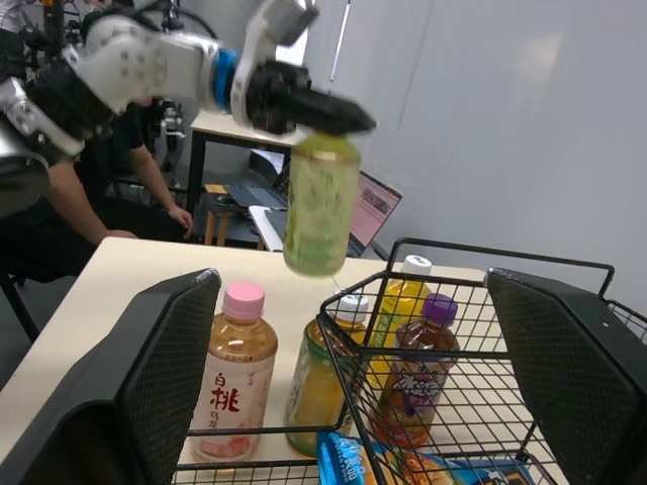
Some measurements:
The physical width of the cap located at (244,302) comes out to 29 millimeters.
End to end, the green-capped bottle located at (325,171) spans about 126 millimeters.
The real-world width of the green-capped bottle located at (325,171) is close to 56 millimeters.
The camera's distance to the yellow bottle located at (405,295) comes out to 345 millimeters.
